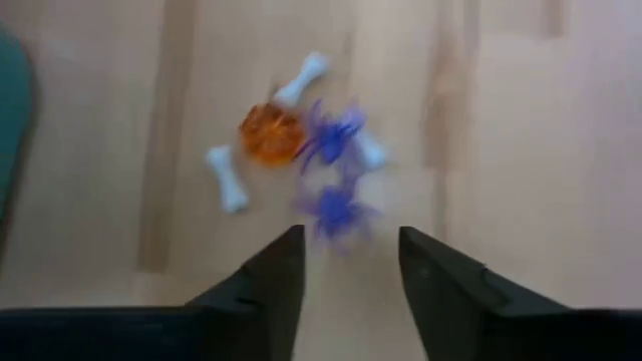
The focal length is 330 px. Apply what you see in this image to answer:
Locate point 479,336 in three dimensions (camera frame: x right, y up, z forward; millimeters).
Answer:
(29, -29, 61)

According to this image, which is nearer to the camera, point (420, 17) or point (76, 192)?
point (76, 192)

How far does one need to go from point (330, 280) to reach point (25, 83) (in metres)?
0.13

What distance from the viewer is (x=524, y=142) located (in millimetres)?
140

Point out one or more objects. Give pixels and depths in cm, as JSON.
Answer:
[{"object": "orange pumpkin", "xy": [268, 134], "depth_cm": 12.5}]

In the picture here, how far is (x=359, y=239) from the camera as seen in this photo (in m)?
0.13

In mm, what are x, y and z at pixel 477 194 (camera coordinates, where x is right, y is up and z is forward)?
(65, -4, 136)

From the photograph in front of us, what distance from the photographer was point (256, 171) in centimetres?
12.7

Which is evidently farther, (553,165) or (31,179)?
(553,165)

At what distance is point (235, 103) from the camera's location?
129 mm

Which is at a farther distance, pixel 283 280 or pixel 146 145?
pixel 146 145

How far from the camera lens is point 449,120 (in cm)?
13.8

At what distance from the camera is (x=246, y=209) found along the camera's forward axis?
0.12 metres

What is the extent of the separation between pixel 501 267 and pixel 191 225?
126 millimetres

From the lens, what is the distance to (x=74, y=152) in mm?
121

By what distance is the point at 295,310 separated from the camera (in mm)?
86

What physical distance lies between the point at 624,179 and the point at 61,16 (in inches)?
9.66

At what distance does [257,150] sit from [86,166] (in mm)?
64
